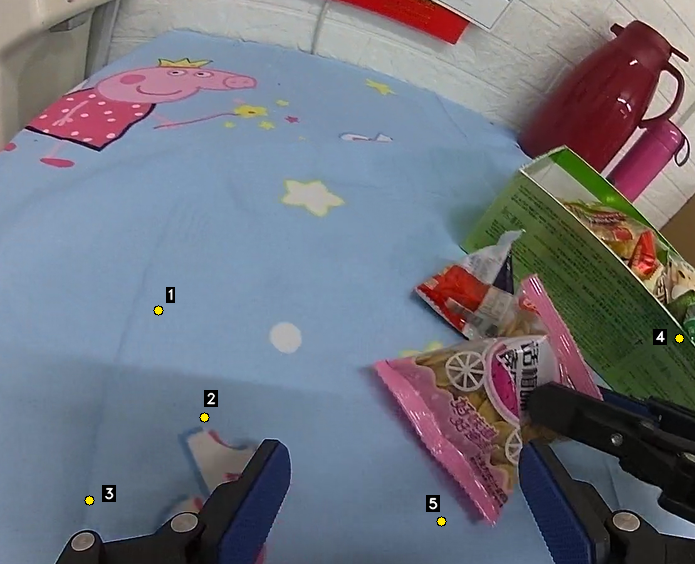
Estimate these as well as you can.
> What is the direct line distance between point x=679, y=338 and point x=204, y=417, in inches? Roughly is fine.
10 in
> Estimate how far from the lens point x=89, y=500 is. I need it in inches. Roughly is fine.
4 in
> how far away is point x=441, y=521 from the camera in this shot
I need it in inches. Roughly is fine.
5 in
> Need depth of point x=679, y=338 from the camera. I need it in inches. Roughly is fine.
7 in
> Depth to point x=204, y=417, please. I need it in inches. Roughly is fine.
5 in
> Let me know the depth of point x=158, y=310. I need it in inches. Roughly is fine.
6 in
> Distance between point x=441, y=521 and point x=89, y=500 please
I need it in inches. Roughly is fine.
5 in
